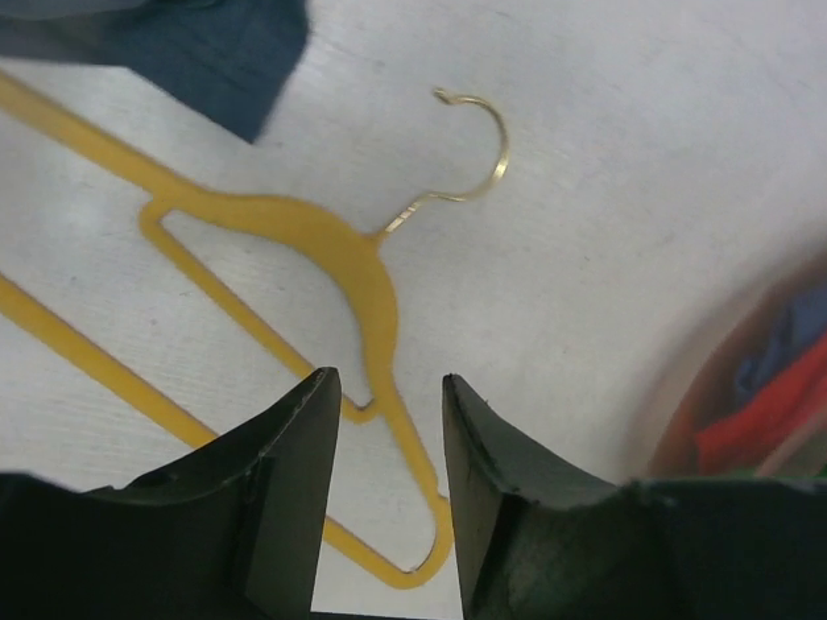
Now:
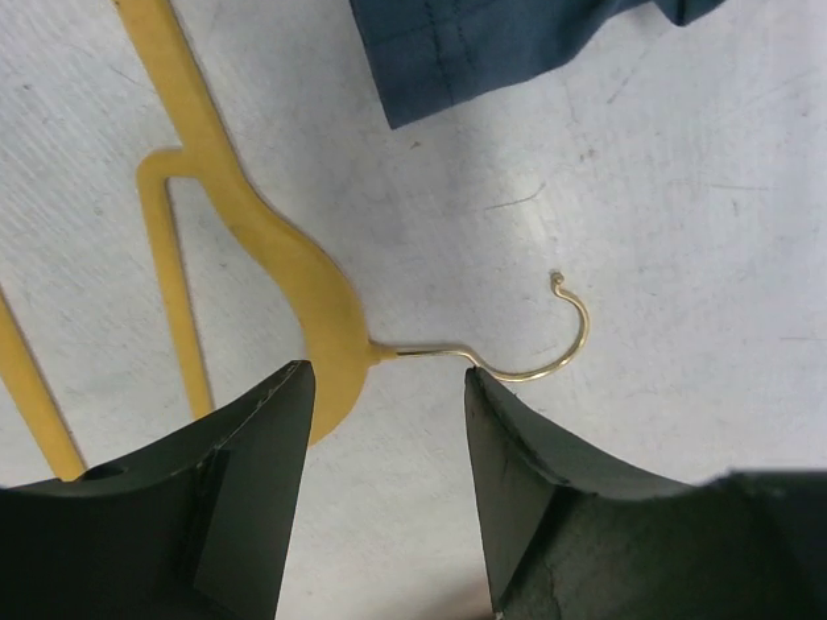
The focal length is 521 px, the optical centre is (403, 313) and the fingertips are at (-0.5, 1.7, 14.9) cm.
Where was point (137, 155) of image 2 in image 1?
[132, 217]
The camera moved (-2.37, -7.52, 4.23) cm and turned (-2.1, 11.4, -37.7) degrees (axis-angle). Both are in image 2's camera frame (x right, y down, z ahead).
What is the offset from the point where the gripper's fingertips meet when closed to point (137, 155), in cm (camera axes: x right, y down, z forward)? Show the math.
Same point in image 1: (132, 217)
Lens distortion: small
Corrected for the turn = (132, 217) rotated by (2.1, -11.4, 37.7) degrees = (131, -15)
Parallax in y = -15 − 155 = -170 px
Pixels from centre = -15 − 313 = -328 px
Depth = (focal length × move down − pixels from centre × move ahead) ÷ parallax = (521 × (-7.52) − (-328) × 4.23) ÷ (-170) = (-3917.92 − (-1387.44)) ÷ (-170) = -2530.48 ÷ (-170) = 14.9 cm
Right of the camera = (x − centre x) × depth ÷ focal length = (137 − 403) × 14.9 ÷ 521 = -7.6 cm
Down from the camera = (y − centre y) × depth ÷ focal length = (155 − 313) × 14.9 ÷ 521 = -4.5 cm
From the fingertips = (right, down, depth) − fingertips = (-7.6, -4.5, 14.9) − (-0.5, 1.7, 14.9) = (-7.1, -6.2, 0.0) cm
Would closing now pinch that exact spot? no
